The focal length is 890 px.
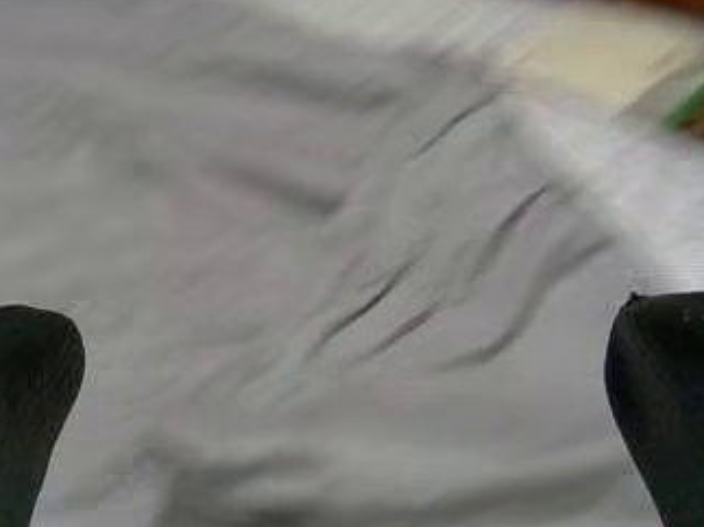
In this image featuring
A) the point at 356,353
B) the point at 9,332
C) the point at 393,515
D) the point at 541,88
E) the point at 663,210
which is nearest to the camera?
the point at 9,332

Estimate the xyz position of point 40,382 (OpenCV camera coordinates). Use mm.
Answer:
(-33, 13, 91)

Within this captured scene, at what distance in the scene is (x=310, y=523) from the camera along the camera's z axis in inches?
14.13

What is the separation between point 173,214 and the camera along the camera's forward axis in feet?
2.003

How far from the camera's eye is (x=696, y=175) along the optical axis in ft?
2.297

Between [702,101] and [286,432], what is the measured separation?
57.6cm

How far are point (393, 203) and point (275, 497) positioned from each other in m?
0.252

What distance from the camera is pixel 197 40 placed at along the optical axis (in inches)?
32.45

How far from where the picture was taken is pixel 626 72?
0.829 meters

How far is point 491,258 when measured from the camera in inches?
20.02

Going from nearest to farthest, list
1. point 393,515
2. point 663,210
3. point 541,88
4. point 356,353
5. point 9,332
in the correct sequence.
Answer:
point 9,332 → point 393,515 → point 356,353 → point 663,210 → point 541,88

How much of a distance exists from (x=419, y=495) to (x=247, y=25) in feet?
1.985

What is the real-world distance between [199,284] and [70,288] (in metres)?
0.083

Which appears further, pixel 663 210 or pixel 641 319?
pixel 663 210

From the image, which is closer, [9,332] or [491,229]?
[9,332]

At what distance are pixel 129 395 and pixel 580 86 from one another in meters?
0.526

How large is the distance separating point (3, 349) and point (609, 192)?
635mm

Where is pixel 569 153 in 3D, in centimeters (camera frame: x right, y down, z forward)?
(17.2, -8.8, 71.3)

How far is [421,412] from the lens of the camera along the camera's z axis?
421 millimetres

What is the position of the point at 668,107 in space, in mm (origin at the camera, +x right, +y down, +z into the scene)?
(272, -135, 781)

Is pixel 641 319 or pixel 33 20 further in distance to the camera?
pixel 33 20

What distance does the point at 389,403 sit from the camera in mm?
427

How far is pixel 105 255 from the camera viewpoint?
0.579 metres
